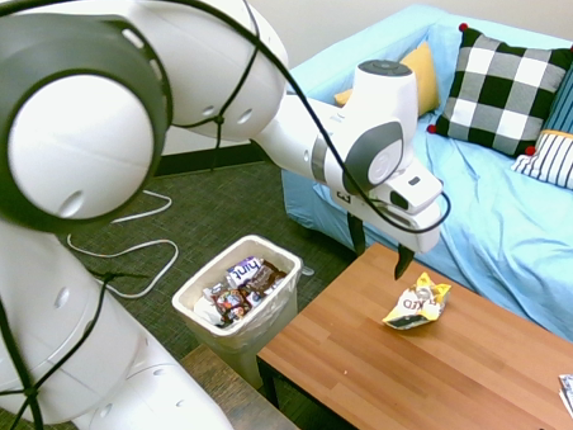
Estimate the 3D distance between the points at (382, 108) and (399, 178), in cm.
12.0
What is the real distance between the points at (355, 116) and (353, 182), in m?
0.076
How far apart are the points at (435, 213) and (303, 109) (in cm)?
23.5
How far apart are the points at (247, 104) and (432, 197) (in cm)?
36.7
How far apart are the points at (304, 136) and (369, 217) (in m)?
0.220
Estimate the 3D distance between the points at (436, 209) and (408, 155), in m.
0.087
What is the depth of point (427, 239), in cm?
71.7
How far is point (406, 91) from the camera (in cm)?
60.9
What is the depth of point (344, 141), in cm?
57.5
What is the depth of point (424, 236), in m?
0.708
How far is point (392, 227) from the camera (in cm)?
75.5
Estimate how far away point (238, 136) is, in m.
0.418
